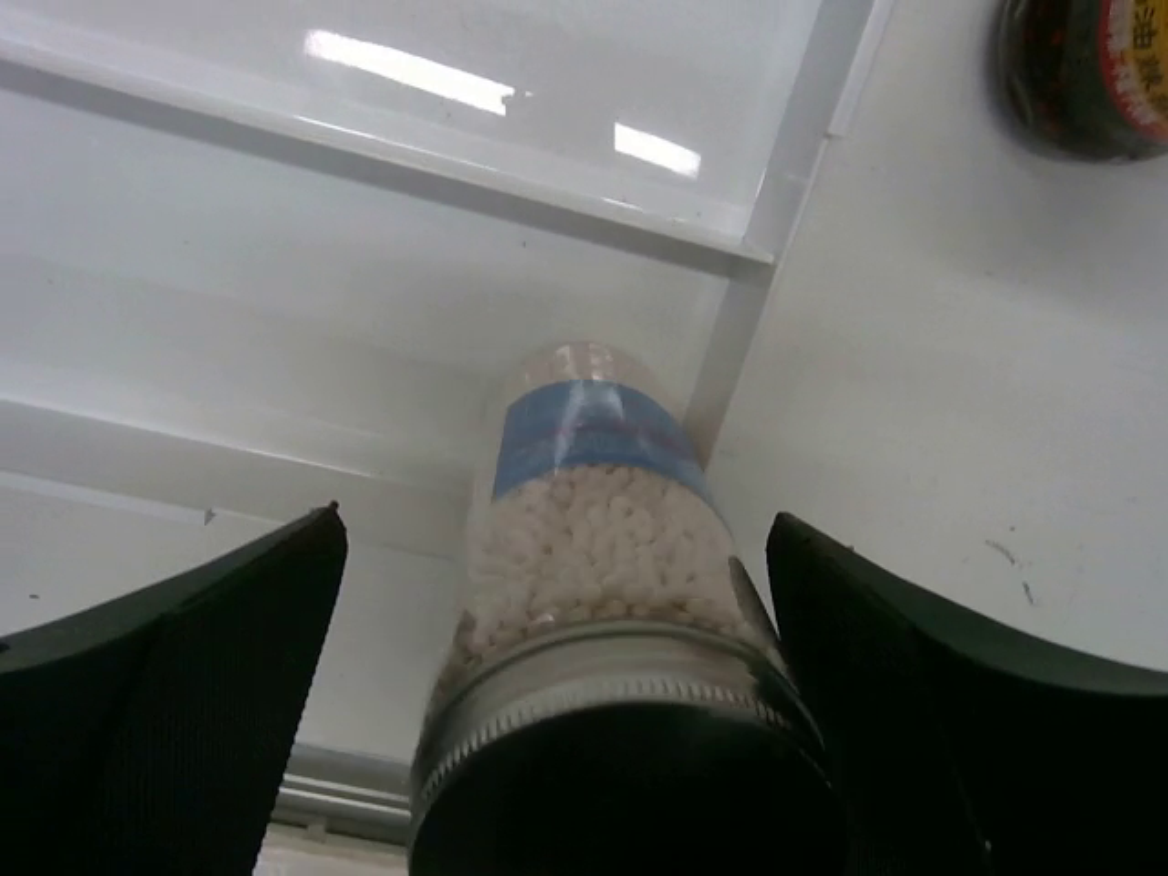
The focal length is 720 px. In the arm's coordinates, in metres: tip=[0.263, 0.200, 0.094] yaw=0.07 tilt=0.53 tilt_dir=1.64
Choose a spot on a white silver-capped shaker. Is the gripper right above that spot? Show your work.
White silver-capped shaker: at (601, 584)
Where the gripper would land: (554, 528)
Offset right in the picture ≈ 0.008 m
Offset up in the picture ≈ 0.016 m (measured parallel to the ground, though from here the point appears below the landing spot)
Picture right, in the arm's axes = (cos(yaw), sin(yaw)) = (cos(0.07), sin(0.07)) = (0.998, 0.070)
Picture up, in the arm's axes = (-sin(yaw), cos(yaw)) = (-0.070, 0.998)
Move = offset right × picture right + offset up × picture up = 0.008 × (0.998, 0.070) + 0.016 × (-0.070, 0.998) = (0.007, 0.017) m
Goal = tip + move = (0.263, 0.200) + (0.007, 0.017) = (0.270, 0.217) m
Length of the move = √(0.007² + 0.017²) = 0.018 m
Lined up (within 0.02 m)? 0.018 < 0.02, so yes
